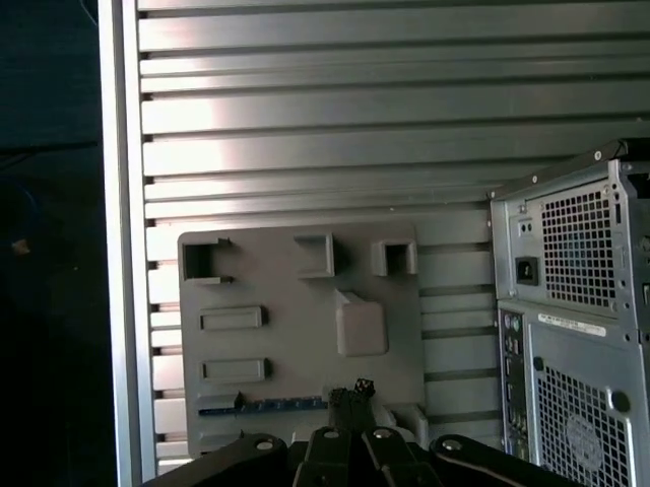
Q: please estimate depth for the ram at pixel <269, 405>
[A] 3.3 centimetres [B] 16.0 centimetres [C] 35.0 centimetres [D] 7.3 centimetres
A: C
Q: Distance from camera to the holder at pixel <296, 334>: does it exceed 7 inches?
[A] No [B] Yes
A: B
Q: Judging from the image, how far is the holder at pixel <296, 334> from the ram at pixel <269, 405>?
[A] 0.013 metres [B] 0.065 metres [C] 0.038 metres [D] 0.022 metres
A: B
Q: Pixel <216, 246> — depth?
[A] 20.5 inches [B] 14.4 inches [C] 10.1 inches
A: B
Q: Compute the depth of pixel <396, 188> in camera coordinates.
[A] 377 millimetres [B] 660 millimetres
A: A
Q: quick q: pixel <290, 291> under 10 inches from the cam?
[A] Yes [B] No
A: B
